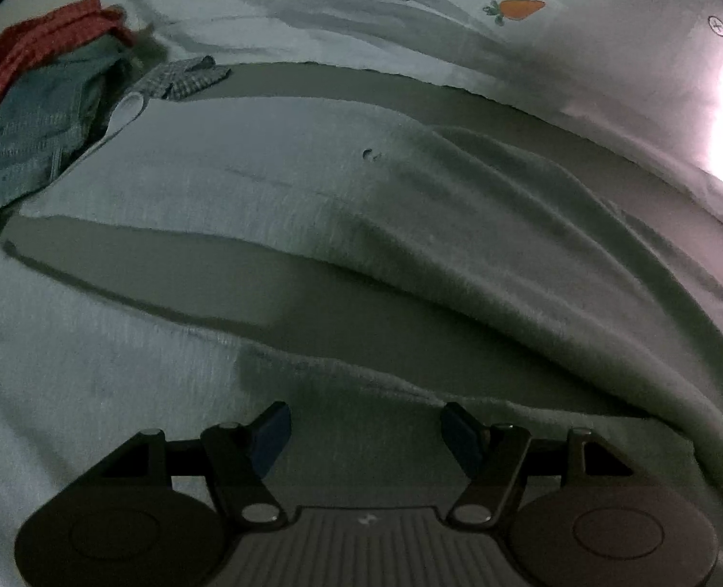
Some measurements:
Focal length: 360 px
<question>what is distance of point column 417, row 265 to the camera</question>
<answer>7.3in from the camera.</answer>
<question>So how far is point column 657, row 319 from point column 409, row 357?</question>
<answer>It comes to 6.6in.</answer>
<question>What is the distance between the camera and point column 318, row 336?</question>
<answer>Estimated at 6.7in.</answer>
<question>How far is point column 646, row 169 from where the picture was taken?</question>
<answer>The depth is 12.4in.</answer>
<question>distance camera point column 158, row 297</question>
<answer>The depth is 7.3in.</answer>
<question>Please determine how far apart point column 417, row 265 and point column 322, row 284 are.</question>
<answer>I get 2.0in.</answer>
